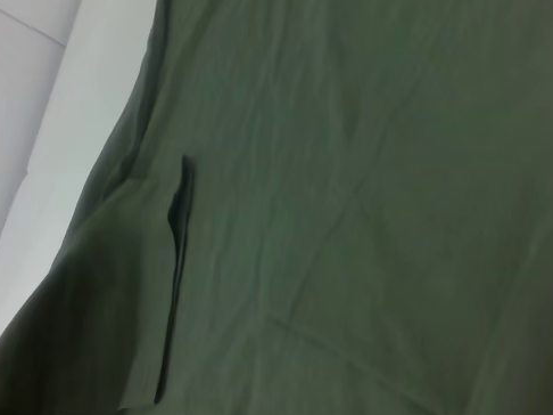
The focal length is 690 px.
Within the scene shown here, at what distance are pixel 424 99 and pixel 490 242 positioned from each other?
8.8 centimetres

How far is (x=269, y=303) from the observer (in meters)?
0.358

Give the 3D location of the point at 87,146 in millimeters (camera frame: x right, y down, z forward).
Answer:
(-210, -67, 763)

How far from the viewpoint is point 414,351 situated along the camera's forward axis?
0.272 m

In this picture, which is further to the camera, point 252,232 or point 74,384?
point 74,384

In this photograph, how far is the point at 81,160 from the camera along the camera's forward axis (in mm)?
758

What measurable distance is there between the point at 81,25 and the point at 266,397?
823mm

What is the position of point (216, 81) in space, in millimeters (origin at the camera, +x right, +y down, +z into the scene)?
(-46, -96, 528)

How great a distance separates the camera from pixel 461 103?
0.989 ft

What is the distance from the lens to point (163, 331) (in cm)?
43.1

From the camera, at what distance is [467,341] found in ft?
0.833

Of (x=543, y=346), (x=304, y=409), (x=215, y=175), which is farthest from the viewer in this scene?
(x=215, y=175)

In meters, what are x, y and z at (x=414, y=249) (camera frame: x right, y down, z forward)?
(0.058, 0.017, 0.291)

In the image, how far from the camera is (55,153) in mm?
857

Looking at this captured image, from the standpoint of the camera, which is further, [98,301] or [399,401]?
[98,301]

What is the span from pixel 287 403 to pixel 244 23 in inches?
12.33

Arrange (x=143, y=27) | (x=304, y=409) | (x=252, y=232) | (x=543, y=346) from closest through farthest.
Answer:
1. (x=543, y=346)
2. (x=304, y=409)
3. (x=252, y=232)
4. (x=143, y=27)

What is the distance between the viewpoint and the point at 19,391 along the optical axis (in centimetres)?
45.8

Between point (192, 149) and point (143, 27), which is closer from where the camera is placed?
point (192, 149)

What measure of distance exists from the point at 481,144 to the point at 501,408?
10.5 centimetres

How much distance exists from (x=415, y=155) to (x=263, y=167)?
12.8 centimetres

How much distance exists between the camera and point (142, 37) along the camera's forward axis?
2.451ft
